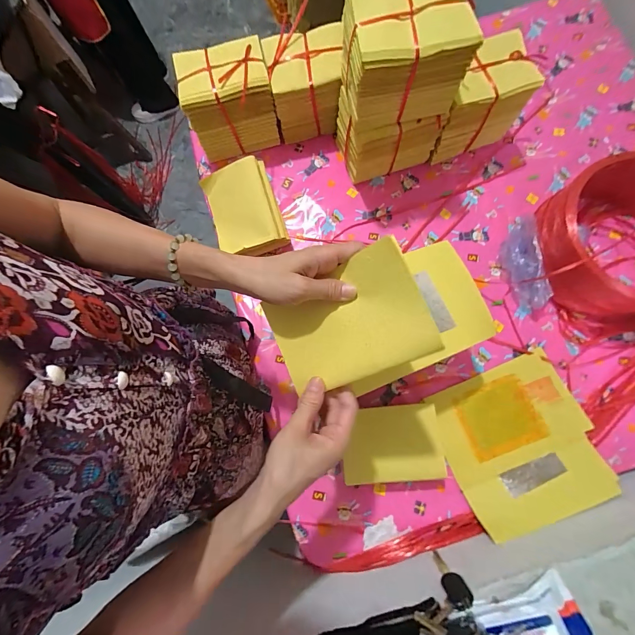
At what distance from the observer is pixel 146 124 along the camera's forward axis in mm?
1570

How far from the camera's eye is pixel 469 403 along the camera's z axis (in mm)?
590

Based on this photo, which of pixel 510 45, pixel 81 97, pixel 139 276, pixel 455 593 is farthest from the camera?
pixel 81 97

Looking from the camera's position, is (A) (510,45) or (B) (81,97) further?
(B) (81,97)

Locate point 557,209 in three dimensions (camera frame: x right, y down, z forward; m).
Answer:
(0.452, -0.203, 0.608)

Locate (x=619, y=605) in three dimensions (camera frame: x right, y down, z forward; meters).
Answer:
(0.385, 0.368, 0.413)

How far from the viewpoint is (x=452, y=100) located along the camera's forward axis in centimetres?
51.3

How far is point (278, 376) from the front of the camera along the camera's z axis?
61.2cm

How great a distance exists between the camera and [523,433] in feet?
1.89

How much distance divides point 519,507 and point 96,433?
62.0cm

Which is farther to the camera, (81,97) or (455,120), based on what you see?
(81,97)

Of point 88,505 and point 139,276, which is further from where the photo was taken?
point 139,276

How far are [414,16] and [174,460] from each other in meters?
0.60

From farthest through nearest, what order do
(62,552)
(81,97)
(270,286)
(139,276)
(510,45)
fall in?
(81,97) > (510,45) > (139,276) > (270,286) > (62,552)

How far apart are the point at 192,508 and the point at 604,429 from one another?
0.69m

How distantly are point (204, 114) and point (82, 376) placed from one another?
581 millimetres

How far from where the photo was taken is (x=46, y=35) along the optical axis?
3.358 ft

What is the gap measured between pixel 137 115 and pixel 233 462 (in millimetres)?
1764

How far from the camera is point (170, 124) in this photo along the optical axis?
1564 mm

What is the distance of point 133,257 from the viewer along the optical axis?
1.111 feet

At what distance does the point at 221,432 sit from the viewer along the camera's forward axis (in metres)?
0.41

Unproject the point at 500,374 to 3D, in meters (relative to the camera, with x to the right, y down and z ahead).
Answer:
(0.340, 0.105, 0.600)

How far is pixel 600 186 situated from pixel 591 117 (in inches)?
7.97
